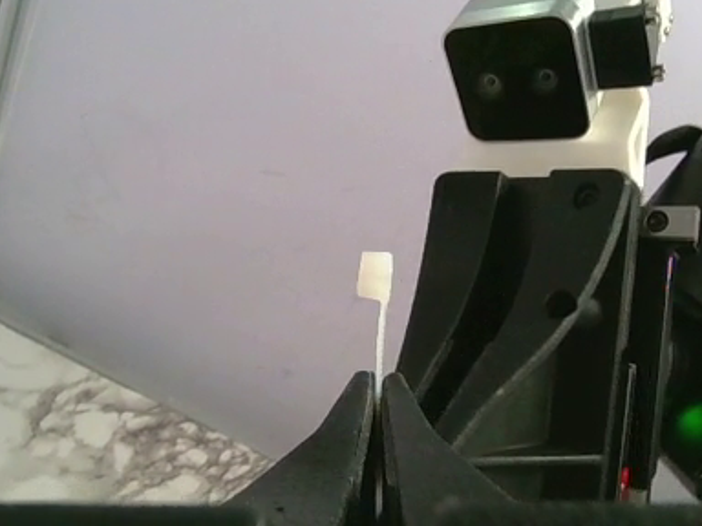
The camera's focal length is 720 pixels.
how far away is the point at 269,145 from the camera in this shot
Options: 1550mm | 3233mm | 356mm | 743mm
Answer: 743mm
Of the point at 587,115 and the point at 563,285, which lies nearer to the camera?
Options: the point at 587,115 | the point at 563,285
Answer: the point at 563,285
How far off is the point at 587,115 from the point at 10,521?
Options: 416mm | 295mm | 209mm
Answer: 209mm
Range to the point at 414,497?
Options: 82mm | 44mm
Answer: 82mm
